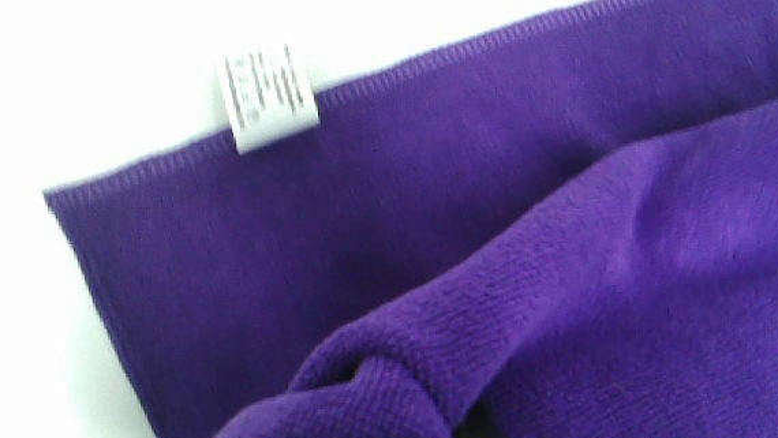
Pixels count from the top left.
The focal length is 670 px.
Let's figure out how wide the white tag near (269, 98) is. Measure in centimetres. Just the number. 2.5
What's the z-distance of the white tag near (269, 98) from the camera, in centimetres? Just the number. 20.0
